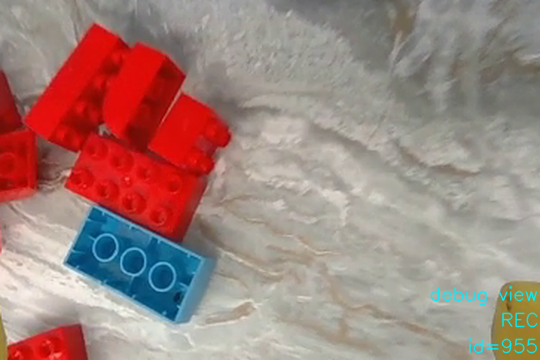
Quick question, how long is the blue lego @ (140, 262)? 67 mm
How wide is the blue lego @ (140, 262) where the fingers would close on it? 31 mm
